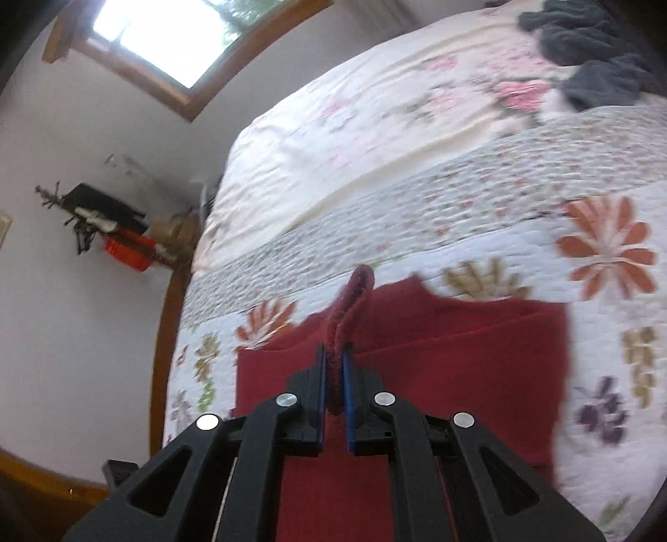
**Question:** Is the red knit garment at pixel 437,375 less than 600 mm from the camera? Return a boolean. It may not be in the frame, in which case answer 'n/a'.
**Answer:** True

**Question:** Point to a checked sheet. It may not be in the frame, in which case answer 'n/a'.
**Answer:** n/a

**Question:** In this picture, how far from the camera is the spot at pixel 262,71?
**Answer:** 1223 mm

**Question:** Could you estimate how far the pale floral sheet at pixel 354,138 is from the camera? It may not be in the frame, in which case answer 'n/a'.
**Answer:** 578 mm

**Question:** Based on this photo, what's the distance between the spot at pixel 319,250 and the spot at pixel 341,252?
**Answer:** 57 mm

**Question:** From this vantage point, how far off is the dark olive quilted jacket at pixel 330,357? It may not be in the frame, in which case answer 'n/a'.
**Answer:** n/a

